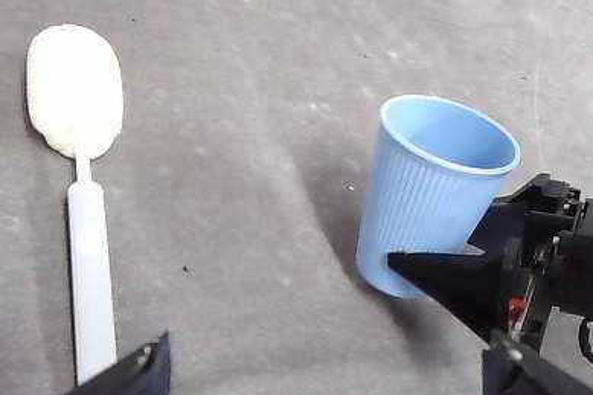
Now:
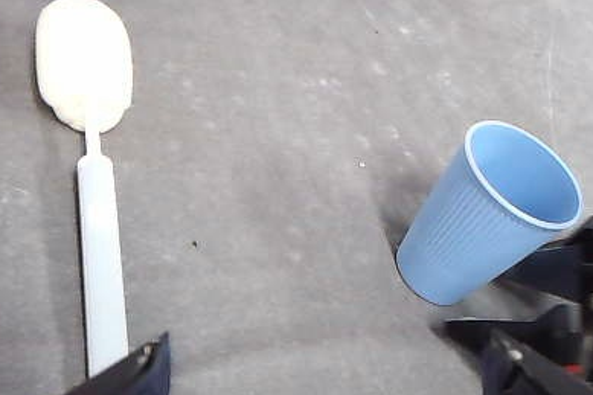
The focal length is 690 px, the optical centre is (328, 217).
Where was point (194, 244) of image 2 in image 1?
[184, 269]
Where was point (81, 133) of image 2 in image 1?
[72, 160]
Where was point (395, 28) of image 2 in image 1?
[383, 52]
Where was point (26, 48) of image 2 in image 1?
[17, 75]
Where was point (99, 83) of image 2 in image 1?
[90, 110]
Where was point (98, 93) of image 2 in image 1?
[88, 120]
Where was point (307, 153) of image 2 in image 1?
[297, 177]
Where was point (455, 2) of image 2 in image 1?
[442, 26]
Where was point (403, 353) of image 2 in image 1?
[393, 376]
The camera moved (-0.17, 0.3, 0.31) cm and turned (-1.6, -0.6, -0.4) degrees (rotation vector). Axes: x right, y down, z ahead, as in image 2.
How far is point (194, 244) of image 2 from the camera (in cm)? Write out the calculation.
In image 1: (184, 269)
Lens distortion: small
Without the rotation = (184, 269) rotated by (1.6, 0.6, 0.4) degrees = (191, 249)
Parallax in y = 249 - 244 = 5 px, too small to triangulate
Depth by eye ≈ 41.2 cm
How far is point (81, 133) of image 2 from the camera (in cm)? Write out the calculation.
In image 1: (72, 160)
Lens distortion: small
Without the rotation = (72, 160) rotated by (1.6, 0.6, 0.4) degrees = (80, 139)
Parallax in y = 139 - 133 = 6 px, too small to triangulate
Depth by eye ≈ 42.6 cm
